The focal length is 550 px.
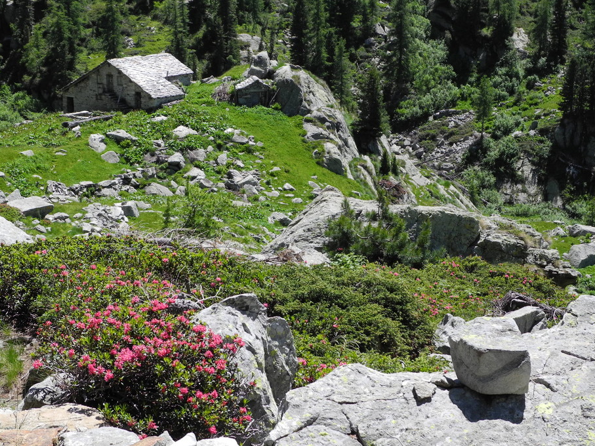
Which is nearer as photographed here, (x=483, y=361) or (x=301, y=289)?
(x=483, y=361)

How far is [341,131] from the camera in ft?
143

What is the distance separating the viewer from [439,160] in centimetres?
7707

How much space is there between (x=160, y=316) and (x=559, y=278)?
62.9 feet

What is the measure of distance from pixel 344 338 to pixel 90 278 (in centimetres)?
502

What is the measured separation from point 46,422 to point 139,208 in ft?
66.5

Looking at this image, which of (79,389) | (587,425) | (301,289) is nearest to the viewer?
(587,425)

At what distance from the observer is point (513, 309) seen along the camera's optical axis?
1443 cm

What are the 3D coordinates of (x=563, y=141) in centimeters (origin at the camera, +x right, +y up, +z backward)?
(3550, 1084, -7354)

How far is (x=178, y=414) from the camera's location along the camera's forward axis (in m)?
6.68

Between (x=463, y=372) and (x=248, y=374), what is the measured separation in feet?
9.39

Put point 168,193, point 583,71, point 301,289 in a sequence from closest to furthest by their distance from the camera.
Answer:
point 301,289
point 168,193
point 583,71

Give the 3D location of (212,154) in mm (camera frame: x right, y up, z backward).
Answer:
(-5305, 4267, -34040)

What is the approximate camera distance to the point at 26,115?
67471mm

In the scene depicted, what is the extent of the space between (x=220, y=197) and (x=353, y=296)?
1189cm

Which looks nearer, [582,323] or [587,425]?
[587,425]

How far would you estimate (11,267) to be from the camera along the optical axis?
10374 mm

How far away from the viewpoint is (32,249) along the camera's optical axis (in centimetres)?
1197

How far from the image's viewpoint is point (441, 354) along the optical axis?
10.9 m

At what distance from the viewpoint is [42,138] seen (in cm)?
3336

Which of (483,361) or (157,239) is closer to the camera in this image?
(483,361)

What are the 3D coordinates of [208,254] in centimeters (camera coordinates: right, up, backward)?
(-209, -74, -1286)

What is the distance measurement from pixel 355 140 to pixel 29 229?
115ft
